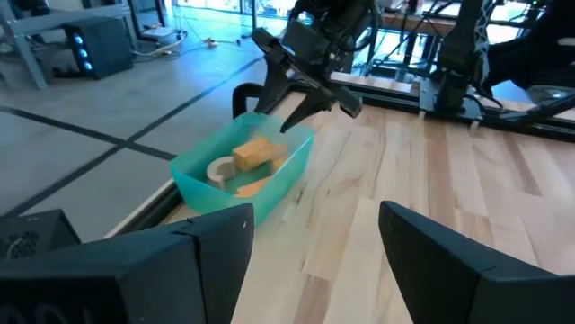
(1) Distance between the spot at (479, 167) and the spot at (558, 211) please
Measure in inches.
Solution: 4.7
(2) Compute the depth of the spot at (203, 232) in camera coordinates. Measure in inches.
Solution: 2.8
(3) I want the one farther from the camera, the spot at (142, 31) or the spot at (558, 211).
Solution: spot at (142, 31)
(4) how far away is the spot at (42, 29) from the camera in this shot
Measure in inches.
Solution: 98.1
